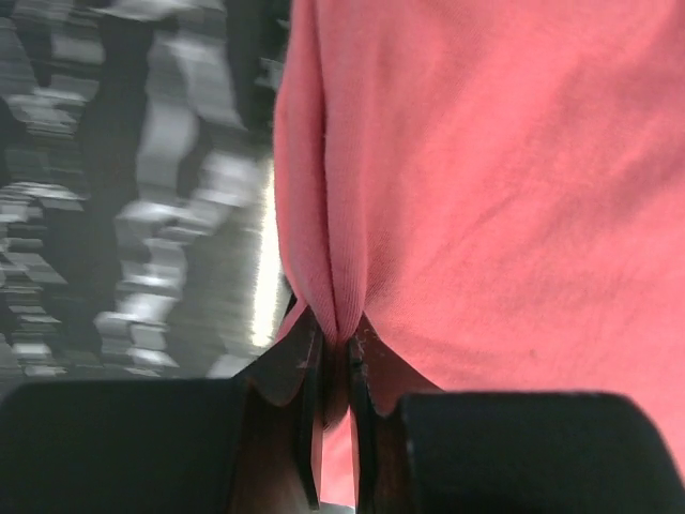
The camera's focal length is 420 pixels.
**Please report the distance between the lens and point <44, 25>. I need it in cm.**
15 cm

**Quick one: depth of point <75, 409>? I need it in cm.**
3 cm

**what is distance of point <487, 436> to the camera
I need it in cm.**
3 cm

**Give the depth of point <381, 216> relative to the camera. I need it in cm.**
14 cm

